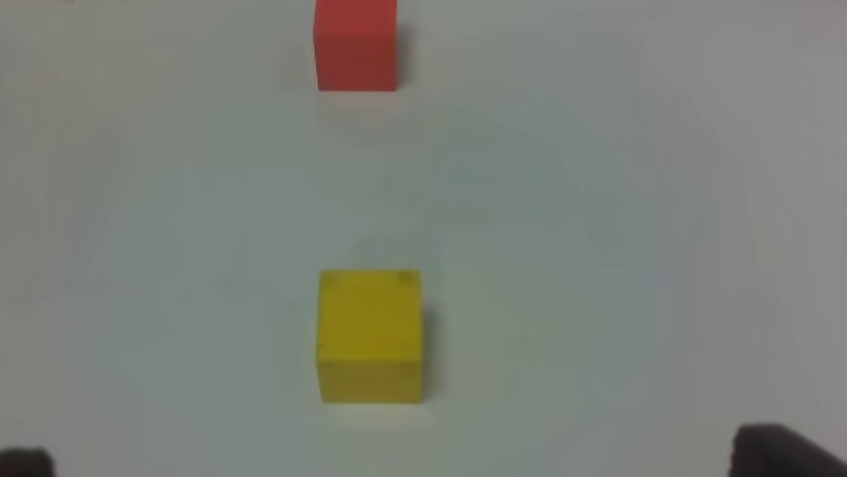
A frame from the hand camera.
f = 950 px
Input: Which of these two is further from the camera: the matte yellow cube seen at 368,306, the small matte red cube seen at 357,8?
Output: the small matte red cube
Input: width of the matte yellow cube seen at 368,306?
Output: approx. 0.038 m
